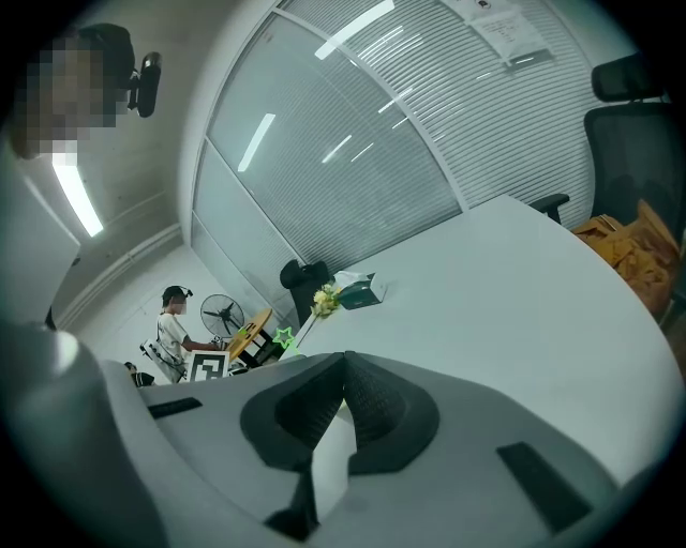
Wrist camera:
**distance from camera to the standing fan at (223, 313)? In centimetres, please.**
219.2 centimeters

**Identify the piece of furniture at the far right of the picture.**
It is a black office chair with a headrest.

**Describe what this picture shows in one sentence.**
A fisheye view over a gripper's dark jaws shows a white table in an office with glass partitions, a fan, chairs and people in the background.

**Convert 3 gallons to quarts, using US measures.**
12 quarts

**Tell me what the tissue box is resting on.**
The white table

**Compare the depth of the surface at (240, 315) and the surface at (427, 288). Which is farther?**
the surface at (240, 315)

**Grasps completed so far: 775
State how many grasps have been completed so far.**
775 grasps

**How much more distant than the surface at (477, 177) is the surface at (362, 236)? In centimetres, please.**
40.2 centimeters

